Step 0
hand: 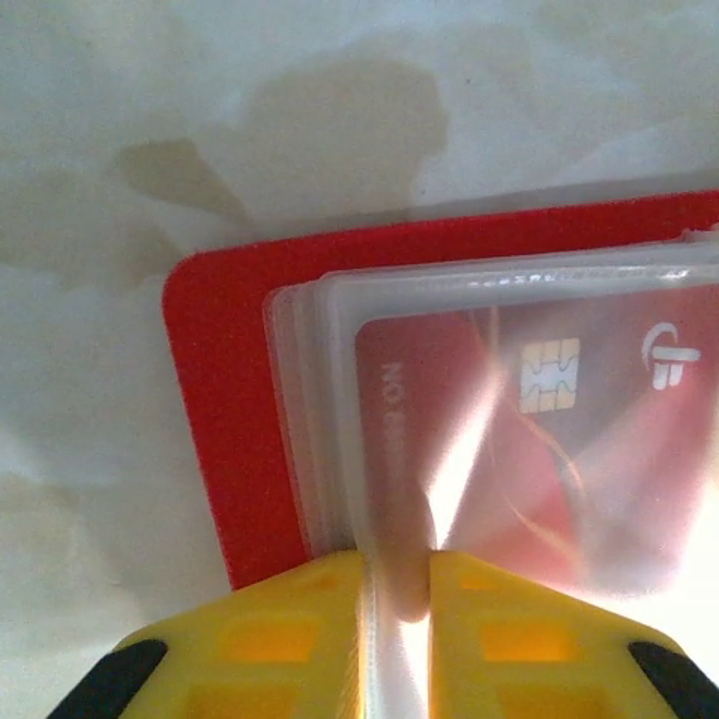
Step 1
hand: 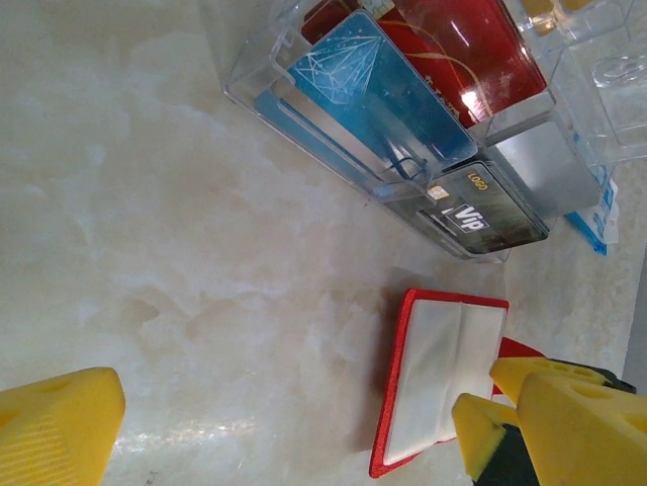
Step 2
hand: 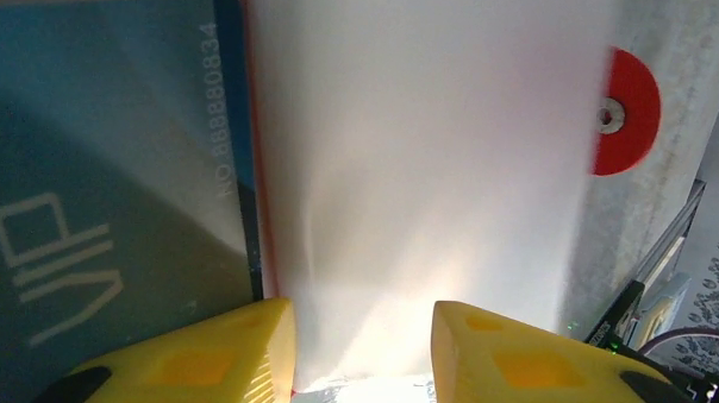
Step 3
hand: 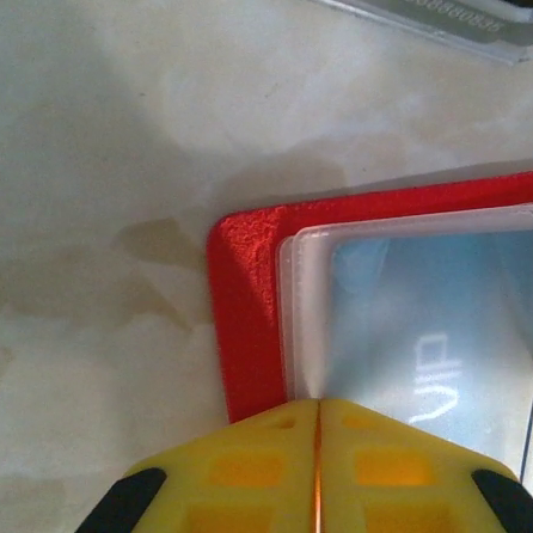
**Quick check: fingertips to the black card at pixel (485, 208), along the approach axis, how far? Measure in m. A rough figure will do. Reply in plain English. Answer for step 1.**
Roughly 0.13 m.

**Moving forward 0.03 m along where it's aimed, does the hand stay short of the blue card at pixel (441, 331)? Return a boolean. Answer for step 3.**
false

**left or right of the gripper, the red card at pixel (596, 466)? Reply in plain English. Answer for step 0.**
Right.

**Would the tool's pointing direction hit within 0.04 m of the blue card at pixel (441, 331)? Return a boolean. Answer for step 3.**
true

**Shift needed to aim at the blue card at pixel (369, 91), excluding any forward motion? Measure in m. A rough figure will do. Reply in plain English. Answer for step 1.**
Translate 0.02 m right and 0.06 m up.

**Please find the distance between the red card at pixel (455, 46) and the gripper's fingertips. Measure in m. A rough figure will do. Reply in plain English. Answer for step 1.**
0.13 m away.

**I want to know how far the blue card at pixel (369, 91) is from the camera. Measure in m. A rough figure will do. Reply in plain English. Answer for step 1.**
Looks like 0.15 m.

